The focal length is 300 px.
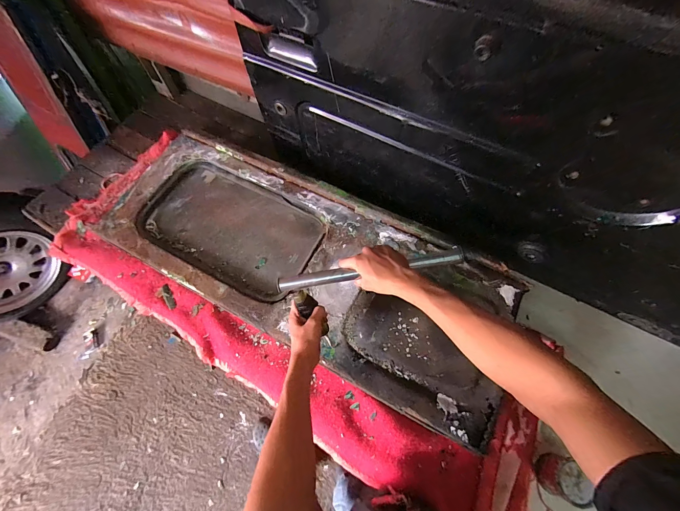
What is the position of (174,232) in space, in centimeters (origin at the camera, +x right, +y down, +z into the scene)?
(-42.1, -5.9, 76.9)

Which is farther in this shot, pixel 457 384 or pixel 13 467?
pixel 13 467

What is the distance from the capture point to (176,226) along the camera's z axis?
780 mm

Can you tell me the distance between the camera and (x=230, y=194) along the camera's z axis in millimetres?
814

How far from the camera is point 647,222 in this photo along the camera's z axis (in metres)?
0.474

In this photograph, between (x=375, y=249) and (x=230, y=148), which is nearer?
(x=375, y=249)

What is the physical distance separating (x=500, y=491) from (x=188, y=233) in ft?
2.842

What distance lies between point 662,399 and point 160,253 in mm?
1176

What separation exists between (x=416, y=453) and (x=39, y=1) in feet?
4.848

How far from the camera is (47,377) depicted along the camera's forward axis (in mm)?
1394

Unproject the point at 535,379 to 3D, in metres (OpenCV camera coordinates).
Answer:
(0.215, 0.137, 0.334)

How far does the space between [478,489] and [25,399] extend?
1864mm

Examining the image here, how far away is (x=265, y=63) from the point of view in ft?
2.047

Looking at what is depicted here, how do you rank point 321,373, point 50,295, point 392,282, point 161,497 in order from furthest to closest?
1. point 50,295
2. point 161,497
3. point 321,373
4. point 392,282

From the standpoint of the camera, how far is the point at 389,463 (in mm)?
578

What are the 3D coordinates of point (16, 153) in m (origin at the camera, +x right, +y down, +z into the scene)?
(-1.318, -0.414, 1.237)

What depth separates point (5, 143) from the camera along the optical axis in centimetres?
120.3

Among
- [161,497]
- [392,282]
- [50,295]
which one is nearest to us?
[392,282]

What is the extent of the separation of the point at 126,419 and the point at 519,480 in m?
1.388

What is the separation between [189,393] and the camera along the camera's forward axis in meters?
1.267

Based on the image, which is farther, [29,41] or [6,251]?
[6,251]

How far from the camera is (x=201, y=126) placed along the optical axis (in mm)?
990

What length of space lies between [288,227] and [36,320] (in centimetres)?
155.5
